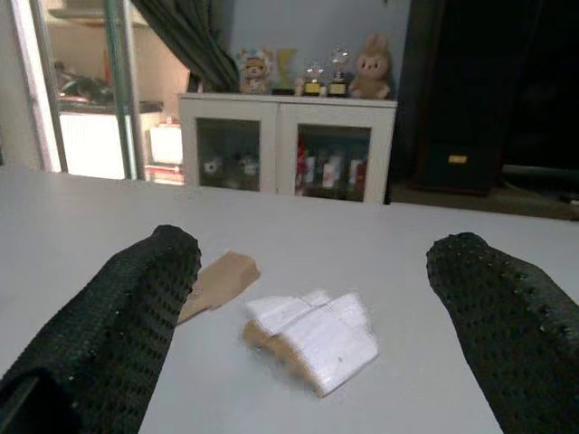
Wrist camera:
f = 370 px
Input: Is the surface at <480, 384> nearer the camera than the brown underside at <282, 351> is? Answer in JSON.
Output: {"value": true}
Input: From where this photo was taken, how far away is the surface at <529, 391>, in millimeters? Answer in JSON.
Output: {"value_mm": 66}
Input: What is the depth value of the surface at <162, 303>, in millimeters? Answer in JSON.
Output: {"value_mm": 81}
